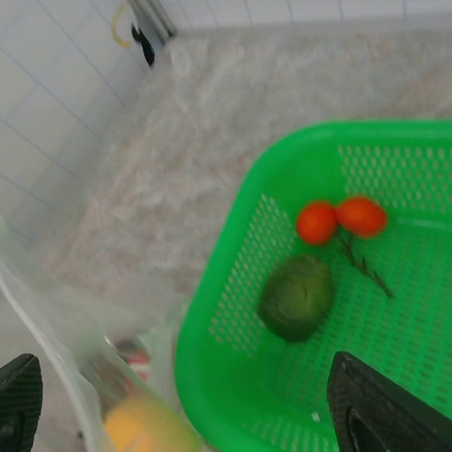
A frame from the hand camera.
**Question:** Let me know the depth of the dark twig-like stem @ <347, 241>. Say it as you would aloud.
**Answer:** thirty-six centimetres

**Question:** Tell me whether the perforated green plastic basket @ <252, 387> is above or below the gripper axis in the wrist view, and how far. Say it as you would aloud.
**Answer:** nineteen centimetres down

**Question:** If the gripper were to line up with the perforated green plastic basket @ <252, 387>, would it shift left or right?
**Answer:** right

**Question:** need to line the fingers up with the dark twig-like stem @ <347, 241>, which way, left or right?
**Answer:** right

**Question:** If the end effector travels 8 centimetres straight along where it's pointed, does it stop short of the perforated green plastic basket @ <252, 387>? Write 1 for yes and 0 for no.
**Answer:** 1

